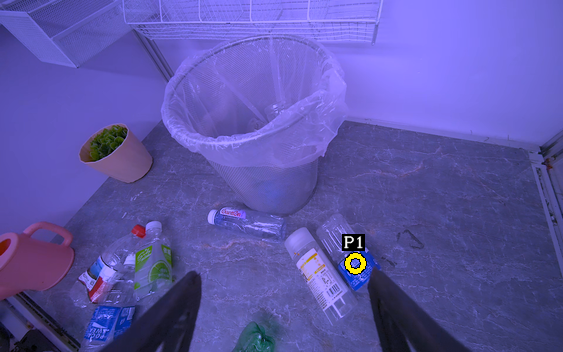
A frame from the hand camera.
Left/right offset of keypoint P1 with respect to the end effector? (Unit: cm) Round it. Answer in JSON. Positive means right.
{"right_cm": 13}
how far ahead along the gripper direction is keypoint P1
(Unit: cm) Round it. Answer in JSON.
{"result_cm": 18}
